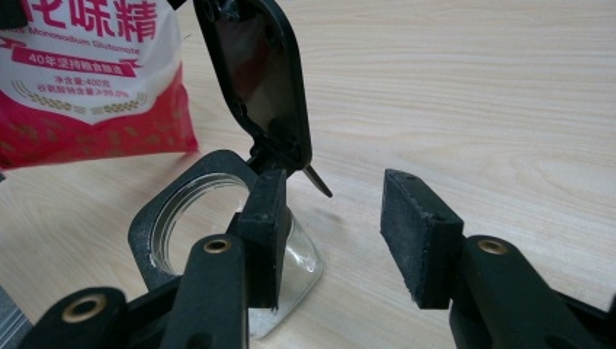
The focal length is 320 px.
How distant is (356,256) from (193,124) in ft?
0.78

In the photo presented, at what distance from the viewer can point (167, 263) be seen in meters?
0.16

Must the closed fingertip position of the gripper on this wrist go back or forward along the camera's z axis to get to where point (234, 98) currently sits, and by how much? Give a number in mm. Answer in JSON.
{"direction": "forward", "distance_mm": 53}

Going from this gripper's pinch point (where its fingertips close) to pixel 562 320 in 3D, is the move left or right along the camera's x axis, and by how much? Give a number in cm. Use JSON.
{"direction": "right", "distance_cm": 3.2}

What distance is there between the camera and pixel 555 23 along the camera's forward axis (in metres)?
0.27

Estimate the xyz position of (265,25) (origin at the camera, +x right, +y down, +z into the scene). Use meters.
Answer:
(-0.014, -0.049, 0.104)

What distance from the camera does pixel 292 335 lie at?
191 mm

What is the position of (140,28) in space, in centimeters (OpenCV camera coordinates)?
(-11.0, -9.6, 20.6)

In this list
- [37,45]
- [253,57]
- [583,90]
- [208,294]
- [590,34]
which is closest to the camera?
[208,294]

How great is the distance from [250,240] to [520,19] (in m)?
0.34

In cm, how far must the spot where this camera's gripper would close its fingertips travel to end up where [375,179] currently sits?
13.1

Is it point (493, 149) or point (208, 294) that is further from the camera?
point (493, 149)

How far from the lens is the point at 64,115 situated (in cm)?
22.2

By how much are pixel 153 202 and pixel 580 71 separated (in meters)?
0.31

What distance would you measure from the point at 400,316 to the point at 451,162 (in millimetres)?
113

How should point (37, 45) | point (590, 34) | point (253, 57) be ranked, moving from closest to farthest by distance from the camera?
1. point (253, 57)
2. point (37, 45)
3. point (590, 34)

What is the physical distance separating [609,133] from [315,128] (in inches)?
8.13

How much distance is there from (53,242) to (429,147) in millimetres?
362

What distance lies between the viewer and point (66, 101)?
0.713ft

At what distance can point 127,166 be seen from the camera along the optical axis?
0.34 m

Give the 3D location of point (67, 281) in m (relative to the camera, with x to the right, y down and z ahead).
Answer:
(-0.209, 0.094, 0.273)

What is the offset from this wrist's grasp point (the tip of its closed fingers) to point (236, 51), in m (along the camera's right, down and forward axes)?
(-0.039, -0.059, 0.022)

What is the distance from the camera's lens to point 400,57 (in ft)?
1.01

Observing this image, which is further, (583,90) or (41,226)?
(41,226)

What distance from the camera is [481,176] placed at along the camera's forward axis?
0.697 feet

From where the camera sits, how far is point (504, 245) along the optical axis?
0.07 meters

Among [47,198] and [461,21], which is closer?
[461,21]
